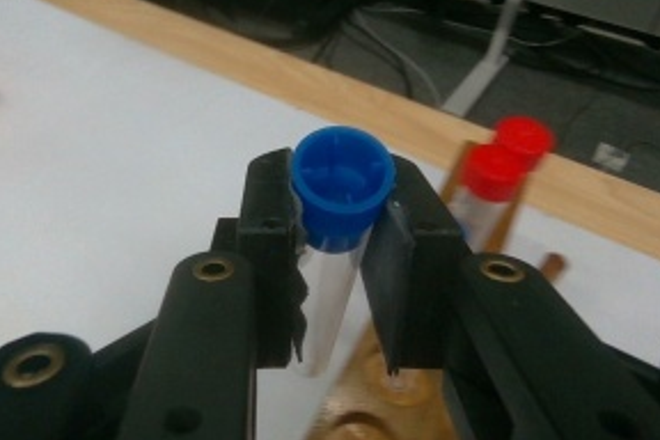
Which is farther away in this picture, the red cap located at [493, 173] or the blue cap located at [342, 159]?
red cap
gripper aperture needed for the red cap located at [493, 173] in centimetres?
1.8
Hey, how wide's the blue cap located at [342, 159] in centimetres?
1.7
